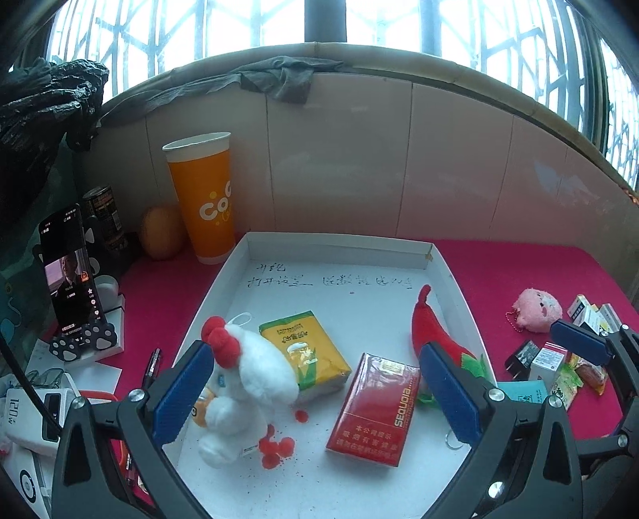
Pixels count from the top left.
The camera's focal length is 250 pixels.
> Next: the yellow tissue pack located at 306,349 or the red bow located at 225,348, which is closer to the camera?
red bow
> how far between the point at 167,399 and the red cigarette carton located at 378,407
In cm, please. Number only.
14.0
> what depth is the point at 167,399 at
In cm, please. Number only.
6.5
> Distance of the red cigarette carton located at 378,407 from the lens in cm? Number only.
15.3
> Find the depth of the orange paper cup located at 202,199. In cm, please. Number only.
25.6
> Checking: how far is the point at 204,227 from my camera right now in cm? Number only.
27.9
